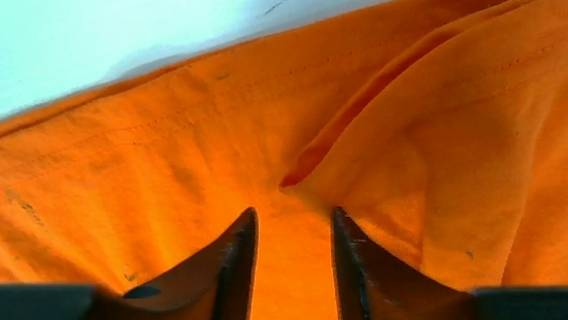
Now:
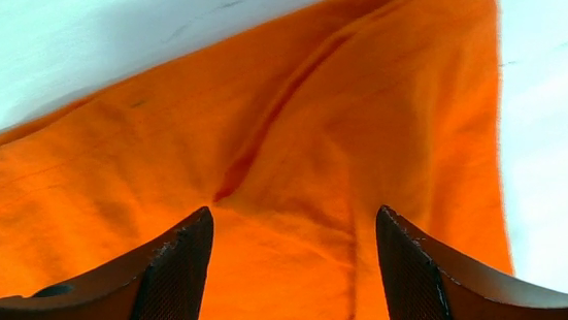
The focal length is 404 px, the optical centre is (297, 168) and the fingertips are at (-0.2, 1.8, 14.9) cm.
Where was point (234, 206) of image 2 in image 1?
[298, 196]
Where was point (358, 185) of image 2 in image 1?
[434, 197]
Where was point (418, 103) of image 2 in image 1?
[522, 121]
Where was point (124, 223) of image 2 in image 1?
[194, 189]
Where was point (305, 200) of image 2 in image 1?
[374, 202]
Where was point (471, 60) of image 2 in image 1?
out of view
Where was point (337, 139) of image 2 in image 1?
[420, 146]
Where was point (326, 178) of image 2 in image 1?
[400, 184]
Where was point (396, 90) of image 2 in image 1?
[498, 102]
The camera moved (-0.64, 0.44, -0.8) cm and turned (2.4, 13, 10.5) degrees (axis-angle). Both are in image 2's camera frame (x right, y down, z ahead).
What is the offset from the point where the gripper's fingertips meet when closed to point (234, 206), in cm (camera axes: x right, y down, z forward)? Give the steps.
Same point in image 1: (298, 196)
Lens distortion: small
Without the rotation = (298, 196) rotated by (-2.4, -13, -10.5) degrees = (212, 222)
Shift in x = 212 - 234 = -22 px
Pixels from centre = 212 - 297 = -85 px
Depth = (focal length * move right - pixels from centre * move ahead) / shift = (404 * (-0.64) - (-85) * (-0.8)) / (-22) = (-258.56 - 68) / (-22) = -326.56 / (-22) = 14.8 cm
Right of the camera = (x - centre x) * depth / focal length = (234 - 297) * 14.8 / 404 = -2.3 cm
Down from the camera = (y - centre y) * depth / focal length = (206 - 168) * 14.8 / 404 = 1.4 cm
From the fingertips = (right, down, depth) - fingertips = (-2.3, 1.4, 14.8) - (-0.2, 1.8, 14.9) = (-2.1, -0.4, -0.1) cm
Between the fingers? maybe
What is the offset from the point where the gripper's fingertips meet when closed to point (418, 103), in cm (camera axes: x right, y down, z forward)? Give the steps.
Same point in image 1: (522, 121)
Lens distortion: small, but there's too little parallax to triangulate reliably
Depth ≈ 14.8 cm
Right of the camera = (x - centre x) * depth / focal length = (418 - 297) * 14.8 / 404 = 4.4 cm
Down from the camera = (y - centre y) * depth / focal length = (103 - 168) * 14.8 / 404 = -2.4 cm
From the fingertips = (right, down, depth) - fingertips = (4.4, -2.4, 14.8) - (-0.2, 1.8, 14.9) = (4.6, -4.2, -0.1) cm
Between the fingers? no
